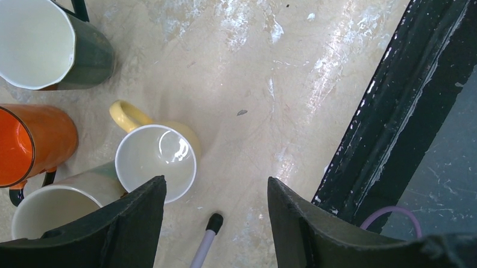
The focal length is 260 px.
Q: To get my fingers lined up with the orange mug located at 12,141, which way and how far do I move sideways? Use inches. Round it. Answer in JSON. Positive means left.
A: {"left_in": 11}
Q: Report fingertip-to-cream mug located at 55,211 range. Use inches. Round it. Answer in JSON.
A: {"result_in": 8}
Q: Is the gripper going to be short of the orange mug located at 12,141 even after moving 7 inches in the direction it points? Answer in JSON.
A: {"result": false}
